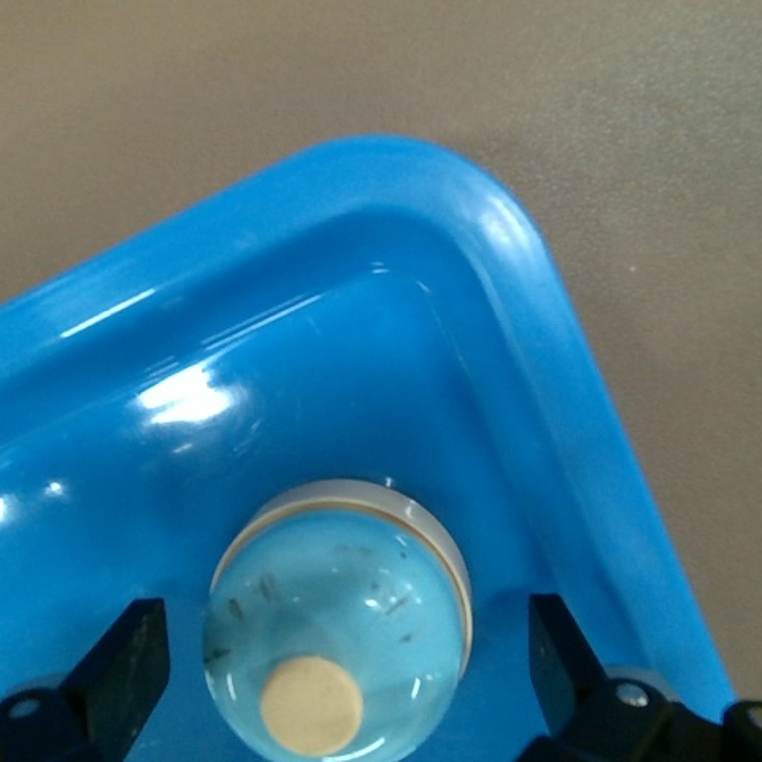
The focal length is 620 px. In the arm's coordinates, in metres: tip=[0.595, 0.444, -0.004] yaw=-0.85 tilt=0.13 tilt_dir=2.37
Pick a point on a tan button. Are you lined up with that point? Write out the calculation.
Tan button: at (311, 707)
Spot straight below the gripper: (347, 607)
Gap right in the picture ≈ 0.002 m
Gap up in the picture ≈ 0.004 m
Picture right, in the arm's axes = (cos(yaw), sin(yaw)) = (cos(-0.85), sin(-0.85)) = (0.660, -0.751)
Picture up, in the arm's axes = (-sin(yaw), cos(yaw)) = (0.751, 0.660)
Move = gap right · picture right + gap up · picture up = 0.002 · (0.660, -0.751) + 0.004 · (0.751, 0.660) = (0.004, 0.001) m
Target = tip + move = (0.595, 0.444) + (0.004, 0.001) = (0.599, 0.445) m
Length of the move = √(0.004² + 0.001²) = 0.004 m
Lined up (within 0.02 m)? 0.004 < 0.02, so yes
